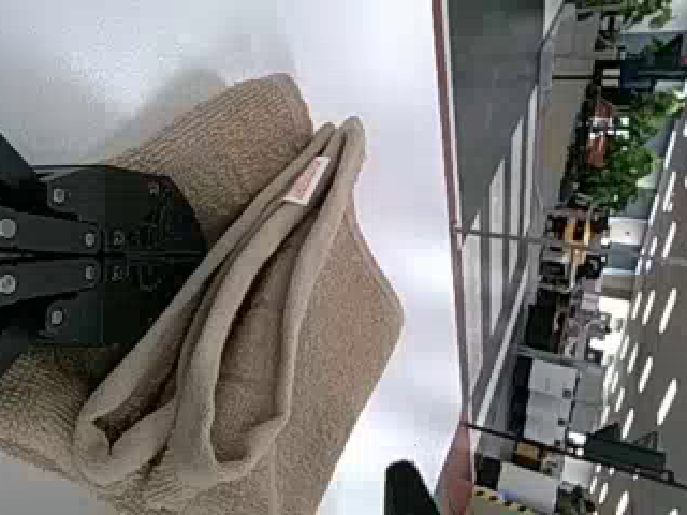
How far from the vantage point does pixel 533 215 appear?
698.3 cm

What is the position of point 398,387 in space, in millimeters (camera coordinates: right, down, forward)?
(61, 144, 513)

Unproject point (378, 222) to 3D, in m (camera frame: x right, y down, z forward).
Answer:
(0.030, -0.030, 0.394)

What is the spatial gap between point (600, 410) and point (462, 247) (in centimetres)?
646.2

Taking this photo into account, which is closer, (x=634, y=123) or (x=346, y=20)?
(x=346, y=20)

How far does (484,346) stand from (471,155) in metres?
2.52

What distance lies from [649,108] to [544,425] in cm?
771.6

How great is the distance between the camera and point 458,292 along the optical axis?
3.98m

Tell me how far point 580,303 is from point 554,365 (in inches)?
58.93

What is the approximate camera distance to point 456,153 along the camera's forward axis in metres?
3.36

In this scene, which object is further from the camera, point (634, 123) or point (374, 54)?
point (634, 123)

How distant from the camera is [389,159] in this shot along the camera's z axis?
1.285ft

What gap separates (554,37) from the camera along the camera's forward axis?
19.871 ft

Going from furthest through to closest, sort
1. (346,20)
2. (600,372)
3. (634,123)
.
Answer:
(634,123) > (600,372) > (346,20)

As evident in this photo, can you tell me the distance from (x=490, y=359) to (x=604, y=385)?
13.335ft

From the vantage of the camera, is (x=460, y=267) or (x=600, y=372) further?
(x=600, y=372)

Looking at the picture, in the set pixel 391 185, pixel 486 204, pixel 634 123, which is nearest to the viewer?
pixel 391 185

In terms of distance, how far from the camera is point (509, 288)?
613.7 cm

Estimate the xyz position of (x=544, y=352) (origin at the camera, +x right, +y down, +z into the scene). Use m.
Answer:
(3.708, 1.766, 8.474)

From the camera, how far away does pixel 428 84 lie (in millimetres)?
435

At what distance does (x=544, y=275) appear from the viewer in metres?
8.10

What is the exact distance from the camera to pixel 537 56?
5517 mm

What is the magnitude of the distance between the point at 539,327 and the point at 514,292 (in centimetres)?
259.1
